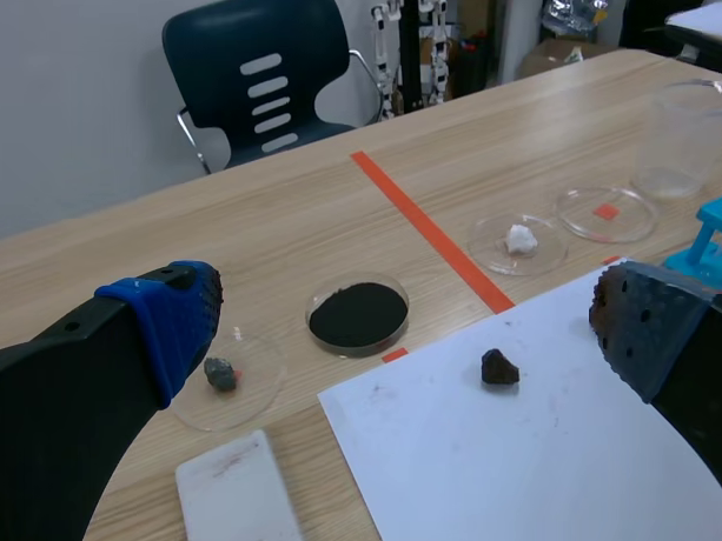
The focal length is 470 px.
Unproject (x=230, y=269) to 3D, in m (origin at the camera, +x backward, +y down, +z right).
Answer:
(-0.462, 0.000, -0.130)

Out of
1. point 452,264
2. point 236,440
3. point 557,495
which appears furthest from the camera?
point 452,264

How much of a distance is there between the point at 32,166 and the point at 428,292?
95.7 cm

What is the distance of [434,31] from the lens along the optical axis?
1762 millimetres

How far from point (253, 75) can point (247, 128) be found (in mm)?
136

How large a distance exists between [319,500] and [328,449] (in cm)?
3.3

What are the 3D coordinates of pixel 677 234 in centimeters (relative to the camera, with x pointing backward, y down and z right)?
(-42.3, -3.3, 29.4)

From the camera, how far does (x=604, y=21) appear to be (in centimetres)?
188.7

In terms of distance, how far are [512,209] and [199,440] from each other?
36.2 centimetres

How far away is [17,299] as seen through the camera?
0.47 m

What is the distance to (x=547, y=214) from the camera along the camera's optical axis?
0.47 meters

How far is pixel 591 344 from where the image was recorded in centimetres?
34.3

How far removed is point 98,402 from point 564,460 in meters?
0.28

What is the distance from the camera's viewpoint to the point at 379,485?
0.28 m

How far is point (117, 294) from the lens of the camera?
0.09m

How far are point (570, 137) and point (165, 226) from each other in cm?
50.2

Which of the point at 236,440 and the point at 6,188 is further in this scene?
the point at 6,188

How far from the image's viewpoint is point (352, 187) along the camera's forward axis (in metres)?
0.55

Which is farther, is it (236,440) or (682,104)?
(682,104)

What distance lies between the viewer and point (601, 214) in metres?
0.46

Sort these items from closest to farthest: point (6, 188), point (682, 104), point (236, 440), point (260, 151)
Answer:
point (236, 440) → point (682, 104) → point (6, 188) → point (260, 151)

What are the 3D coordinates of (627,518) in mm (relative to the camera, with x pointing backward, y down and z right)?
(-254, 140, 151)
